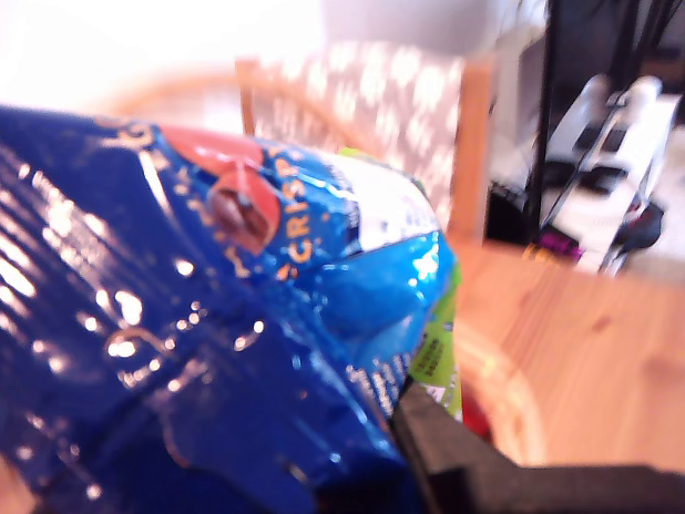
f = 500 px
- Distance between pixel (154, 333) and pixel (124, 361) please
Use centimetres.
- 0.5 cm.
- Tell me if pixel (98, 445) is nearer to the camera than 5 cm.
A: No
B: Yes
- A: No
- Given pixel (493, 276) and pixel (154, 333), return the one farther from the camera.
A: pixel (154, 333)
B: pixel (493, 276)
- B: pixel (493, 276)
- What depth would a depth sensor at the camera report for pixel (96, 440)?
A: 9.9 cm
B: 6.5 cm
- B: 6.5 cm
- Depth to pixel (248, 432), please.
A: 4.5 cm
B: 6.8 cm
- B: 6.8 cm
